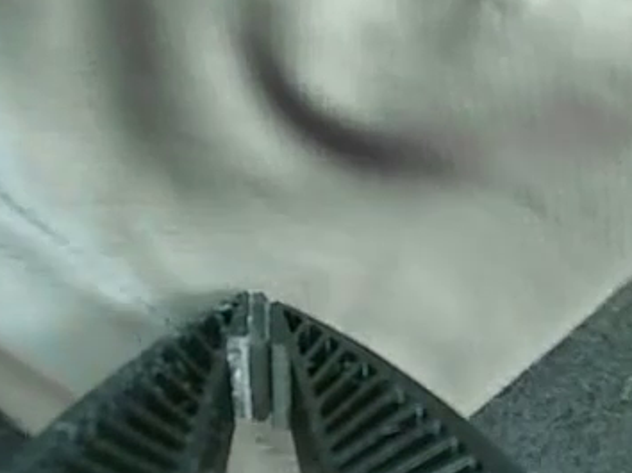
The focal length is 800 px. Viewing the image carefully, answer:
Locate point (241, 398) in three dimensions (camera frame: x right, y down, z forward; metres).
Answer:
(-0.011, 0.024, 0.121)

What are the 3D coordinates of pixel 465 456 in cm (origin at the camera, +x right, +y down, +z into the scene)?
(1.7, 2.6, 9.6)

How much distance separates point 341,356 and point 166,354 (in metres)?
0.03

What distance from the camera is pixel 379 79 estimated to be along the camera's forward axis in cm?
12.8

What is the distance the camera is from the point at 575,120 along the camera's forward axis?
12.6 cm

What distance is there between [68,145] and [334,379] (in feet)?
0.20

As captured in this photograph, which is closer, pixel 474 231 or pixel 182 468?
pixel 182 468

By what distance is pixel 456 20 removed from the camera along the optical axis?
12.5 centimetres

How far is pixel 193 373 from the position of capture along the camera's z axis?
0.11m

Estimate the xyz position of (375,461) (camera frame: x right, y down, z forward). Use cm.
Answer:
(0.7, 2.6, 9.6)

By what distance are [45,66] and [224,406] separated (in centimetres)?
6.4

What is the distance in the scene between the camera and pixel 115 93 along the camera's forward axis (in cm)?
13.4

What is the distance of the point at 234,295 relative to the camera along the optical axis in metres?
0.14

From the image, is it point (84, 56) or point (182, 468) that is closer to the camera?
point (182, 468)

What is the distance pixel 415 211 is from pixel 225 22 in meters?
0.04

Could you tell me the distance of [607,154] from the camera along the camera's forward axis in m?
0.13

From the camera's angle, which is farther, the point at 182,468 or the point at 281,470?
the point at 281,470

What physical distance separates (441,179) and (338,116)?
20mm

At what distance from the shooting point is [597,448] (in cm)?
15.0

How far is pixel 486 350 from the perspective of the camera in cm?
13.7

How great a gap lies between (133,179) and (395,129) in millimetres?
45
